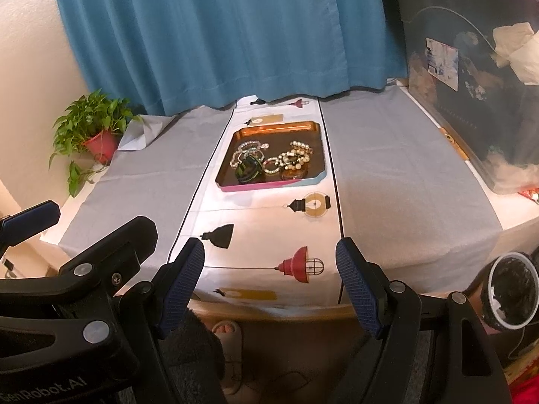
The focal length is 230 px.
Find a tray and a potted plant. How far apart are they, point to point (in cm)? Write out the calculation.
Tray: at (279, 135), depth ≈ 65.2 cm
Potted plant: at (93, 123), depth ≈ 68.0 cm
Difference across the image ≈ 70.4 cm
Depth difference = 68.0 - 65.2 = 2.8 cm
Total distance = sqrt(difference across the image^2 + depth difference^2) = sqrt(70.4^2 + 2.8^2) = 70.5 cm
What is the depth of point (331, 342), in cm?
62.8
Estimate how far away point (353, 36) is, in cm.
62.0
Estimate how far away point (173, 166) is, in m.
0.652
